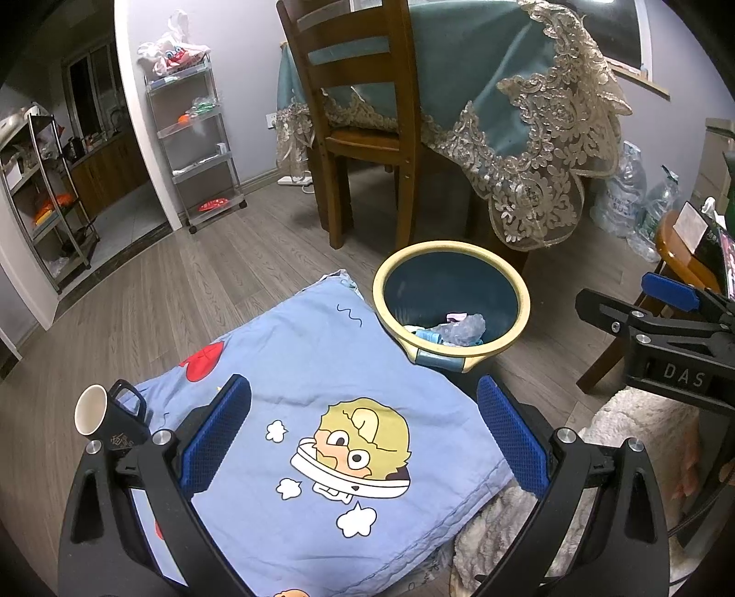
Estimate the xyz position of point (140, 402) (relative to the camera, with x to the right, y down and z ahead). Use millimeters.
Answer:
(-344, 157, 312)

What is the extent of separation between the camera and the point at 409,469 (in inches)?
11.13

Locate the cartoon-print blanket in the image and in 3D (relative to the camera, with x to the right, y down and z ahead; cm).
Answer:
(312, 391), at (-7.0, 12.3, 36.7)

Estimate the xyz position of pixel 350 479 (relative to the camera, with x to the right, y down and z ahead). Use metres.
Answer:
(-0.016, 0.207, 0.282)

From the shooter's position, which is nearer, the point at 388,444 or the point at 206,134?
the point at 388,444

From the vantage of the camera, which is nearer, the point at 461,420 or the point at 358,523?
the point at 358,523

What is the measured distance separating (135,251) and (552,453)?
1.86m

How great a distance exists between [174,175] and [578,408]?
68.10 inches

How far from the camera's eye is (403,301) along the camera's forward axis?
57.8cm

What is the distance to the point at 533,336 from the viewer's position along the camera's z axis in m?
0.67

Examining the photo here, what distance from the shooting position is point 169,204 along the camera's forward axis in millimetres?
1222

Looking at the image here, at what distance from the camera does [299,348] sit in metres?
0.42

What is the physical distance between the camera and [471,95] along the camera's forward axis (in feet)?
1.25

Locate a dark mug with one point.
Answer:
(107, 420)

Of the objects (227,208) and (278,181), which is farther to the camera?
(278,181)

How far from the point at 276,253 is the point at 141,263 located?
0.84 metres

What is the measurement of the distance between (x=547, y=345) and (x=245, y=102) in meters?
1.76

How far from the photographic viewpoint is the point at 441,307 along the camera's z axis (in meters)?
0.63

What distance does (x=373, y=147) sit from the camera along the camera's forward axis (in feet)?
2.03
